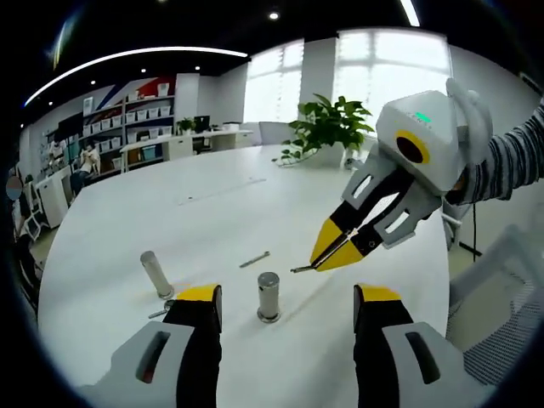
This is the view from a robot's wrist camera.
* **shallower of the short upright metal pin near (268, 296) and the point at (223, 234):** short upright metal pin near (268, 296)
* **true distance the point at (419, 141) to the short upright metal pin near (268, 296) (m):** 0.17
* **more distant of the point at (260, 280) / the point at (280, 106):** point at (280, 106)
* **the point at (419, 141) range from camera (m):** 0.08
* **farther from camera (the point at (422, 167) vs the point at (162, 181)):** point at (162, 181)
